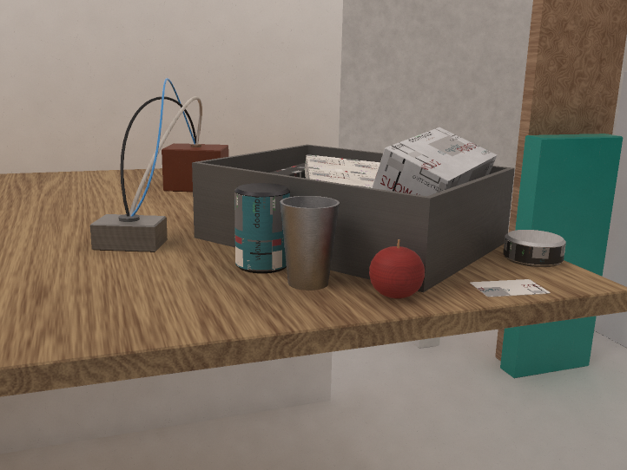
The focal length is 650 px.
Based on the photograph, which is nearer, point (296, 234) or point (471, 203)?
point (296, 234)

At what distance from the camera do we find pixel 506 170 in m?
1.00

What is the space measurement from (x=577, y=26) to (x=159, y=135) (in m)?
1.52

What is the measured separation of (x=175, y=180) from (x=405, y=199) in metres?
0.70

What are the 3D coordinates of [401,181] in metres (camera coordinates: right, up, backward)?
(0.122, 0.074, -0.910)

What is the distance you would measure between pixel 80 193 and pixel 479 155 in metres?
0.81

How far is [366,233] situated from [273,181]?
160 mm

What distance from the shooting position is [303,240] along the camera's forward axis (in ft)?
2.60

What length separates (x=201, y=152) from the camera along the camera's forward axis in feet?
4.45

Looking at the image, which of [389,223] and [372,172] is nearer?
[389,223]

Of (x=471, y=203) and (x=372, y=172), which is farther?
(x=372, y=172)

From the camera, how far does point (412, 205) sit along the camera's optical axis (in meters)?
0.80

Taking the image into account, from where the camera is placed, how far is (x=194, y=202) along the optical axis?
1021 mm

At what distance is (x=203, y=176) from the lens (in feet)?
3.27

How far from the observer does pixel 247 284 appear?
0.83 m

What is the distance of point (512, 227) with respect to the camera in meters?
2.17

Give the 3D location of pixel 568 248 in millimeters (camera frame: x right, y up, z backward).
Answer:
(820, -43, -2103)
